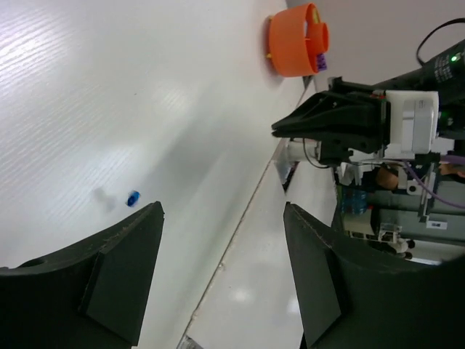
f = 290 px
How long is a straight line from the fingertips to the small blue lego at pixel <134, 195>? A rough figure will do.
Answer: 226 mm.
